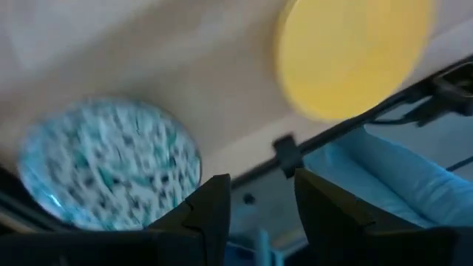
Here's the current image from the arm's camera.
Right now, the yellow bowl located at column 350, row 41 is 0.175 metres from the gripper tips.
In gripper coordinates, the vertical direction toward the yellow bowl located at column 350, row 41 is up.
